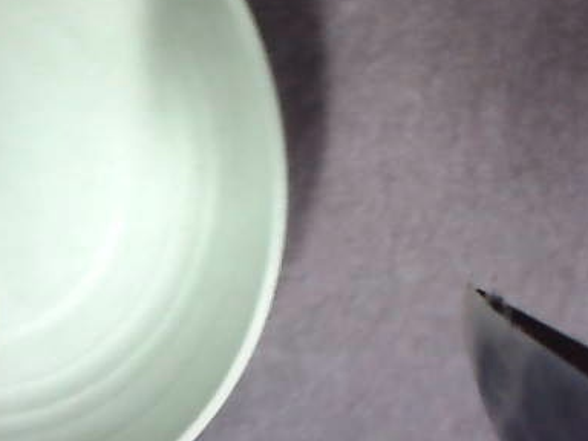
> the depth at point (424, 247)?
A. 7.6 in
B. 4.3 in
A.
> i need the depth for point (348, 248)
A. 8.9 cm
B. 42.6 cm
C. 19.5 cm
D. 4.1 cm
C.
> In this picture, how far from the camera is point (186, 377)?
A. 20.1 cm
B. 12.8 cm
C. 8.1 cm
A.
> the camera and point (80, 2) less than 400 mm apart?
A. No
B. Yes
B.
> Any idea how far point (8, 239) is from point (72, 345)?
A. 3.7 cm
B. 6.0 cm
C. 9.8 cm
A.
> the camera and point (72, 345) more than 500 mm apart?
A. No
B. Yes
A.
